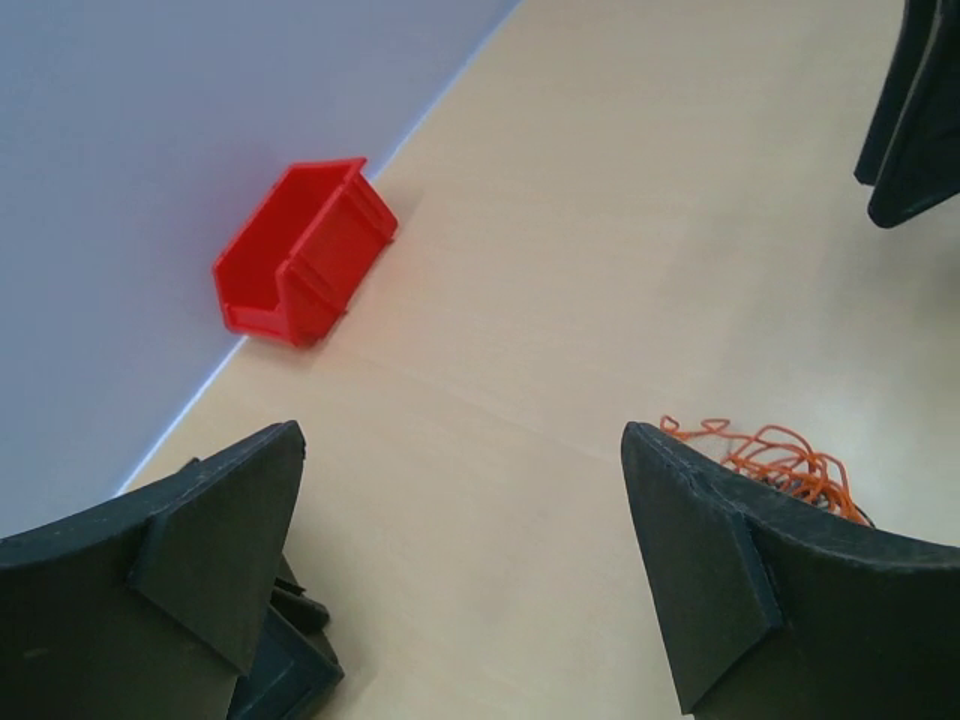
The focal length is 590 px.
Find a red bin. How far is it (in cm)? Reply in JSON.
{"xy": [288, 276], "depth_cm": 49.6}
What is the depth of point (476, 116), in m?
0.641
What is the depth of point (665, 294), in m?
0.394
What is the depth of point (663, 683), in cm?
27.2
